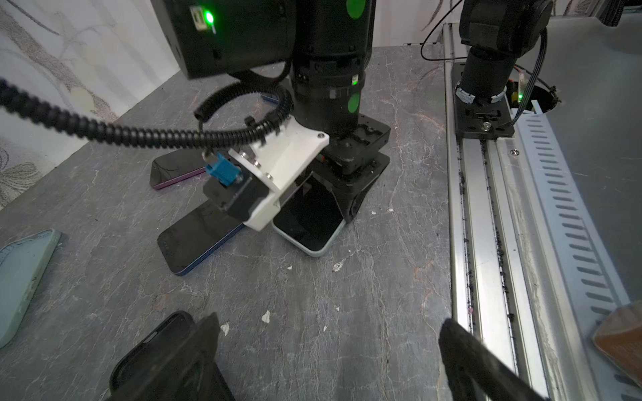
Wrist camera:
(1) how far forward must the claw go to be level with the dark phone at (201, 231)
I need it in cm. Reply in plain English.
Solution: I'd say 17.6 cm.
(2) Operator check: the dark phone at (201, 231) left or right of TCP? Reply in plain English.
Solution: Left!
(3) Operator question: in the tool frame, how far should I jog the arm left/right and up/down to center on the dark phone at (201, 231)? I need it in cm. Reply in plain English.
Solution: You'd move 15.8 cm to the left and 7.5 cm down.
